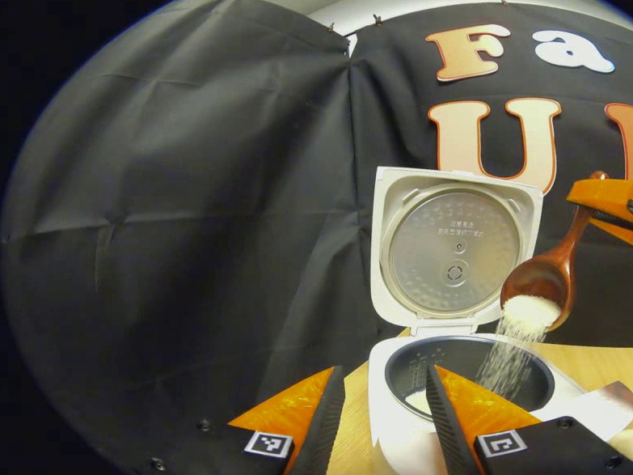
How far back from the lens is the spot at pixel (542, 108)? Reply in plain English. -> Looks like 32.6cm.
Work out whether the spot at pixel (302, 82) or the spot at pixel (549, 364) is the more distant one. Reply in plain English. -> The spot at pixel (302, 82) lies farther out.
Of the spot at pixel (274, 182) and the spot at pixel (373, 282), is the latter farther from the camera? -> No.
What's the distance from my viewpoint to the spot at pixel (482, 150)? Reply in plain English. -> About 46.7cm from the camera.
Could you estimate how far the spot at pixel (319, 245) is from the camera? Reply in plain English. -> Close to 68.7cm.
